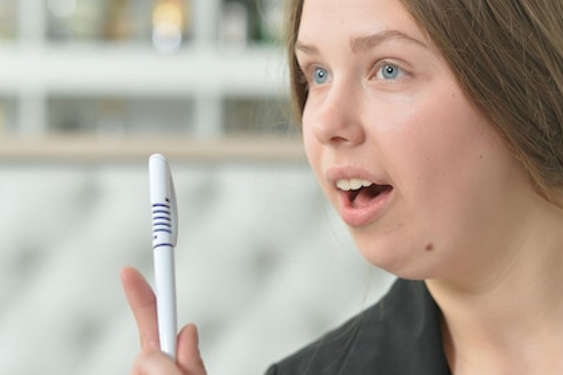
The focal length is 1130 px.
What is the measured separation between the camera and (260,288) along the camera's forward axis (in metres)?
1.78

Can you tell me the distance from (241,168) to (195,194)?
9 centimetres

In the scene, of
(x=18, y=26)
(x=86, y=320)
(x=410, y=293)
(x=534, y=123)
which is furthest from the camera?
(x=18, y=26)

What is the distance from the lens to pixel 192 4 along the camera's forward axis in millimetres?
3420

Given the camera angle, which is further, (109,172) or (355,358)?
(109,172)

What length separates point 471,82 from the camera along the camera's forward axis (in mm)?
963

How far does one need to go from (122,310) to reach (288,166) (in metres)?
0.35

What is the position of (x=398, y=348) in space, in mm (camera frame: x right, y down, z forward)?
(120, 165, 1146)

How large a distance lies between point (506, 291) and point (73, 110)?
8.58 ft

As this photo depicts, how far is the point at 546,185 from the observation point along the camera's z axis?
1044 millimetres

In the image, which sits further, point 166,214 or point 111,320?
point 111,320

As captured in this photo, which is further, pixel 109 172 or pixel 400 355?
pixel 109 172

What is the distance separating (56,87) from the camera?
127 inches

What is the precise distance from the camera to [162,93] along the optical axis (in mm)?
3314

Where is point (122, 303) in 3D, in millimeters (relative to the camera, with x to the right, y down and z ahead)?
(-244, 178, 1727)

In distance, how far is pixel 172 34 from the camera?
3.38m

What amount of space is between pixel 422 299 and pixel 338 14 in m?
0.34

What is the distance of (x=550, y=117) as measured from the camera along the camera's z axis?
1021mm

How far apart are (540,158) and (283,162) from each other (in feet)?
2.66

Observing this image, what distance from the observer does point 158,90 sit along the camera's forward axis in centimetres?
329

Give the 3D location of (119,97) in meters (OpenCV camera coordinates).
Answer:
(-0.50, -0.28, 3.48)

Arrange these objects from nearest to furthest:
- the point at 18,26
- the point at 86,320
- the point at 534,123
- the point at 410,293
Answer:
the point at 534,123 → the point at 410,293 → the point at 86,320 → the point at 18,26

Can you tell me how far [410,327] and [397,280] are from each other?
0.08 metres
